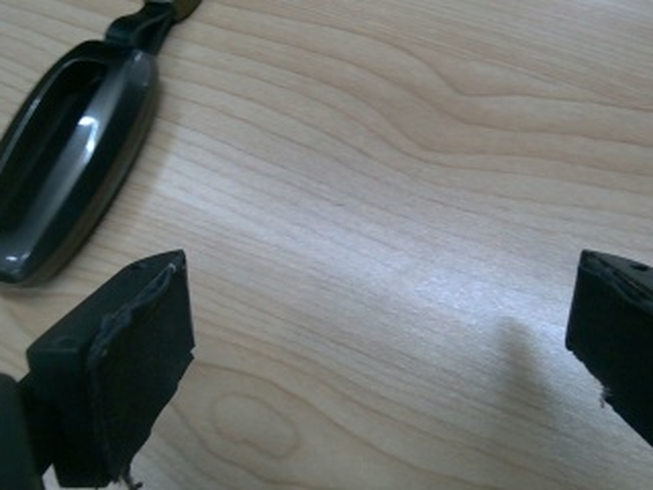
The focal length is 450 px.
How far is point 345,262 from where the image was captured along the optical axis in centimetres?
13.1

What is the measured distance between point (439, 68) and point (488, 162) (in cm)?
4.0

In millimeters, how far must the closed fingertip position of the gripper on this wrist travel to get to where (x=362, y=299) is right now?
17

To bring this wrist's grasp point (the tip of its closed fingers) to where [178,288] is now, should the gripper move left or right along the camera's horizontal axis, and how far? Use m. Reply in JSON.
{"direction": "left", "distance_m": 0.040}

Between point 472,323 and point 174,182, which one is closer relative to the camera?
point 472,323

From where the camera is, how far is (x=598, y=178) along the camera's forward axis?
5.12 inches

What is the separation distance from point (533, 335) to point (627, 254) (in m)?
0.037

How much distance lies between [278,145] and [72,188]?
6.4 cm

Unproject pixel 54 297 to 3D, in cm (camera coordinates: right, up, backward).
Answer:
(-8.4, -1.6, -13.9)

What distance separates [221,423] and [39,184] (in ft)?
0.289

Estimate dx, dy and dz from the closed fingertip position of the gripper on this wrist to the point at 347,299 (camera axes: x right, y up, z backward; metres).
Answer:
(-0.006, -0.009, -0.015)

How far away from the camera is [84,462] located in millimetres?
63

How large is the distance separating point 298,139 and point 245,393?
81 millimetres

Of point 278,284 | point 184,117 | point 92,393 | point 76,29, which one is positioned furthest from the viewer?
point 76,29

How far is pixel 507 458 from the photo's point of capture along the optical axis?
4.22 inches

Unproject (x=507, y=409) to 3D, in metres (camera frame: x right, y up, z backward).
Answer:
(0.046, -0.042, -0.111)

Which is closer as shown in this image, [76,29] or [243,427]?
[243,427]

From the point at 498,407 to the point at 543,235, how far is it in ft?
0.164

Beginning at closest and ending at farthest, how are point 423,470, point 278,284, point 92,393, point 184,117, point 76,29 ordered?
point 92,393 → point 423,470 → point 278,284 → point 184,117 → point 76,29

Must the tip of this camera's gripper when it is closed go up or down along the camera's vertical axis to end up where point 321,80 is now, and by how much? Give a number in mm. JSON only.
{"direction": "up", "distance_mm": 65}

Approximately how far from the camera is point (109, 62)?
0.487ft

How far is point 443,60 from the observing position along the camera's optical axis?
154 millimetres

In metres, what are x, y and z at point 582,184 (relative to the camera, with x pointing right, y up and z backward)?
(0.077, 0.018, -0.130)

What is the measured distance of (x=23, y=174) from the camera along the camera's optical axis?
138 millimetres

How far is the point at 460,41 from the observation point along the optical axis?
0.156m

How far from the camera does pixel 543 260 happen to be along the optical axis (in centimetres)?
12.3
